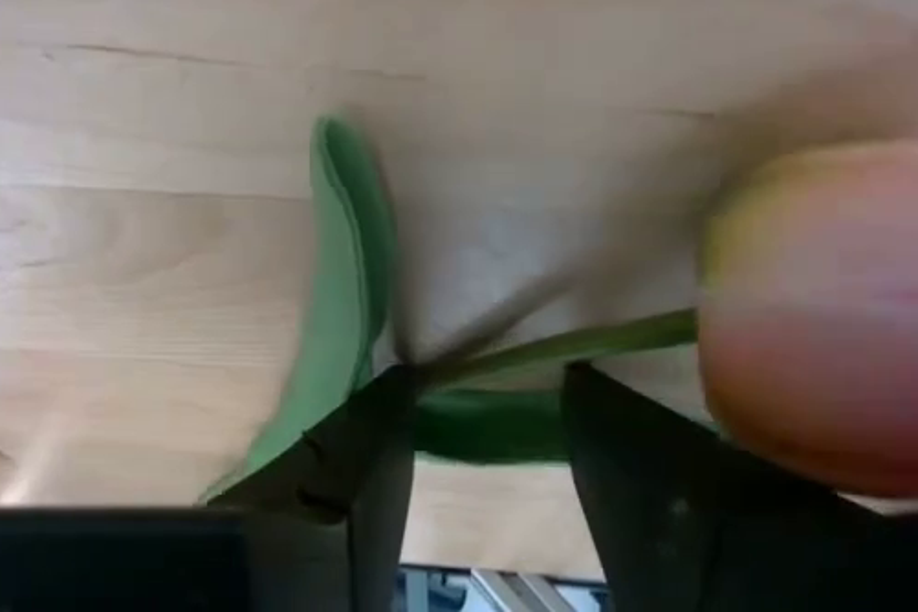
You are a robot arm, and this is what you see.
> Give me the in-plane correction for aiming the gripper at the tulip stem seen at <545, 349>. I need it in centimetres.
Needs 0.9 centimetres right and 1.0 centimetres up to point at the tulip stem seen at <545, 349>.
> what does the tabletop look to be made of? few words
Light-coloured wood
> Do we move right or left to line up with the pink-yellow tulip bud seen at <858, 310>?
That's right.
> wrist camera vertical offset from the gripper axis to the pink-yellow tulip bud seen at <858, 310>
I need it in centimetres.
Target offset 3.1 centimetres up.
> need to line up on the green leaf seen at <339, 273>, how much each way
I need it in centimetres.
The offset is 2.5 centimetres left and 2.4 centimetres up.
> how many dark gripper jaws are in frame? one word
Two
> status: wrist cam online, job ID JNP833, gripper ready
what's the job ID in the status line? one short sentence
The job ID is JNP833.
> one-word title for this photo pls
Tulip
